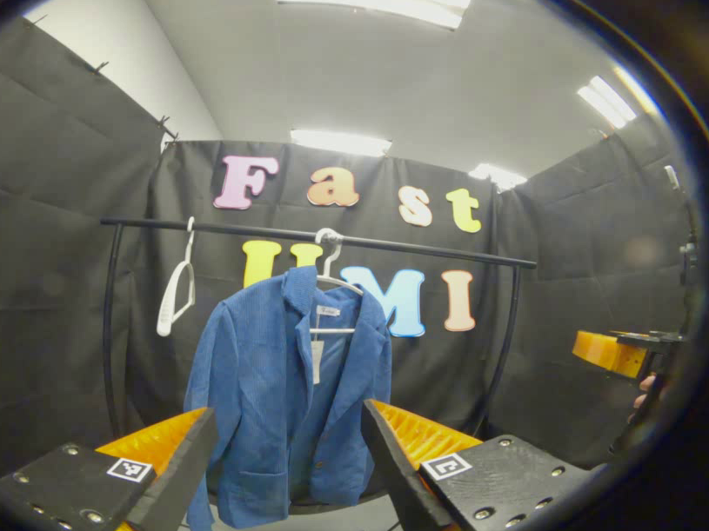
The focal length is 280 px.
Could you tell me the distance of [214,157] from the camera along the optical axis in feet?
3.949

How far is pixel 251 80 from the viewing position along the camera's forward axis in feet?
6.592

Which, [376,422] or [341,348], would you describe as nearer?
[376,422]

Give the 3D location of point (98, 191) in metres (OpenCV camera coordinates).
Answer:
(-0.967, -0.348, 0.698)

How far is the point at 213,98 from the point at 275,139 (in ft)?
3.789

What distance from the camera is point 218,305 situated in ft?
1.034

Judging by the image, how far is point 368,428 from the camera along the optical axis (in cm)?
13.0

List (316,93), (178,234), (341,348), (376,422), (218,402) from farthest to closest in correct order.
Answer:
(316,93) → (178,234) → (341,348) → (218,402) → (376,422)

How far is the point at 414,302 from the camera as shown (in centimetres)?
112.7

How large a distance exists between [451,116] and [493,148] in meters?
0.839

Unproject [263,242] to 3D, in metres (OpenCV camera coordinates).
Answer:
(-0.392, -0.117, 1.148)

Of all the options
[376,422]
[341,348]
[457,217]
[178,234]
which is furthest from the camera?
[457,217]

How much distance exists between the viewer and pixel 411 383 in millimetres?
1053

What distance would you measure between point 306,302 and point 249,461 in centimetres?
32.1

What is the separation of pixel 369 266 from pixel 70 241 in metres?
1.182

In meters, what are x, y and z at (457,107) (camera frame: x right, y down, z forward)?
(1.208, -1.812, 2.312)

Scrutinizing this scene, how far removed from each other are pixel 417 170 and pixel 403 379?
1.177 m

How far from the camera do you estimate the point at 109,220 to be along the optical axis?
42.5cm

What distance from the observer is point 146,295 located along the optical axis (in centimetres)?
89.8

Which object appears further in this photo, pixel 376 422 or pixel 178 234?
pixel 178 234

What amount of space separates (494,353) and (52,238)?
6.003 ft

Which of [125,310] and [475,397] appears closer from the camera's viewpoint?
[125,310]

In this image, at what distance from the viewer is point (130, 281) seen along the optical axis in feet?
2.881
